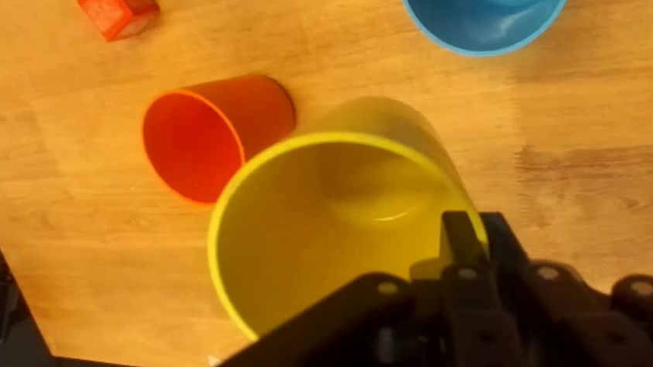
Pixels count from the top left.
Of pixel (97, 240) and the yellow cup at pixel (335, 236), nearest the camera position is the yellow cup at pixel (335, 236).
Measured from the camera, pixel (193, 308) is 55.1 cm away.
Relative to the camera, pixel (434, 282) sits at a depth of 13.1 cm.
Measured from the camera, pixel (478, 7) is 31.1 cm away.
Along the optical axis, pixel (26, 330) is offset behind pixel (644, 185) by 147.9 cm.
